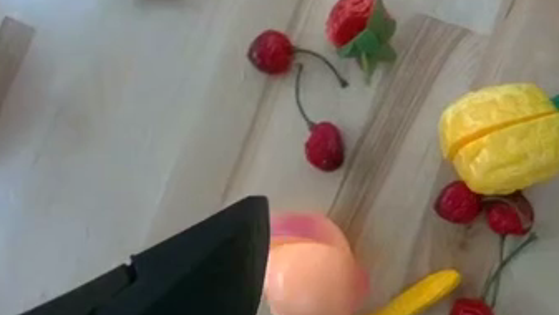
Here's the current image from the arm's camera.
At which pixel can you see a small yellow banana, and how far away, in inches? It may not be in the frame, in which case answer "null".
column 400, row 310, 10 in
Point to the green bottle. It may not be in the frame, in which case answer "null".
null
